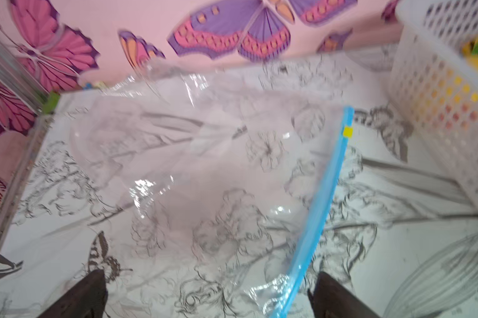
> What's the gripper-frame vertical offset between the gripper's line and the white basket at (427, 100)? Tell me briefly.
4.1 cm up.
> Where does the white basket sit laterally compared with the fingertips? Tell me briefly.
From here, 24.3 cm right.
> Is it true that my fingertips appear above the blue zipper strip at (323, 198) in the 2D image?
No.
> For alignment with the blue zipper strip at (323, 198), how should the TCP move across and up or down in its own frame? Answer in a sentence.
The gripper should go 13.3 cm right and 5.7 cm down.
